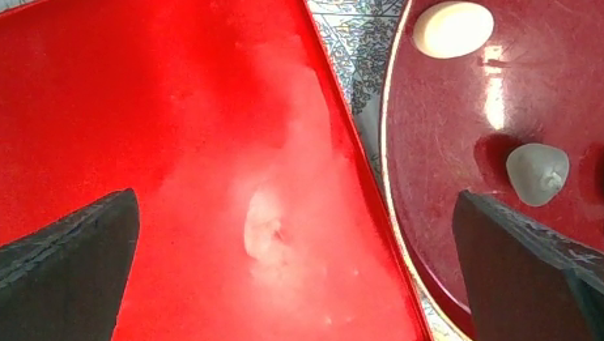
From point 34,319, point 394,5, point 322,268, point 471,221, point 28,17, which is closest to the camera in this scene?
point 34,319

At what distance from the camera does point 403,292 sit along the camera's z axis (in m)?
0.305

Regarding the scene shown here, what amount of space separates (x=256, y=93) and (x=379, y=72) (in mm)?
62

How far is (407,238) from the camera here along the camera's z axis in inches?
11.21

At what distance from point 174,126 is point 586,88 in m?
0.216

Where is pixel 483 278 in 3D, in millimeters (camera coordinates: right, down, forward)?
(41, 24, 127)

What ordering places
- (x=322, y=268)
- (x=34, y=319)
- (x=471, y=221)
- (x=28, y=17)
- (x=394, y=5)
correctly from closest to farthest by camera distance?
(x=34, y=319), (x=471, y=221), (x=28, y=17), (x=394, y=5), (x=322, y=268)

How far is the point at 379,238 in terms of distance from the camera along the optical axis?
0.295 meters

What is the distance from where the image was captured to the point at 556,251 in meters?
0.099

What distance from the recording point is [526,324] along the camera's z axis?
10.4 centimetres

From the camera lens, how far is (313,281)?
29.3 cm

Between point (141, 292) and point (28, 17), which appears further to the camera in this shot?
point (141, 292)

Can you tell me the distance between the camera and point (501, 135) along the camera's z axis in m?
0.294

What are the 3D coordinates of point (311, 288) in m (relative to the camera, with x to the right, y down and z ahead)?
(0.005, 0.060, 0.293)

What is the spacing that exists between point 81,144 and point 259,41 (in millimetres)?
93

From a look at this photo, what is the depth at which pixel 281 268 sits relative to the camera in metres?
0.287

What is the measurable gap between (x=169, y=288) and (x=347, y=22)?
0.507 ft

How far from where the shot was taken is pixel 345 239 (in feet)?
0.955

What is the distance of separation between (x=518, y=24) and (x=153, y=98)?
185 mm

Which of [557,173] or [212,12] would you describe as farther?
[557,173]

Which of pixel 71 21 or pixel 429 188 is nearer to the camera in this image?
pixel 71 21

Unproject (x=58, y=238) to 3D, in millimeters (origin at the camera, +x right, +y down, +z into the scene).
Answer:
(-46, 13, 107)

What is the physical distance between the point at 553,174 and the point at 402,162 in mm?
75
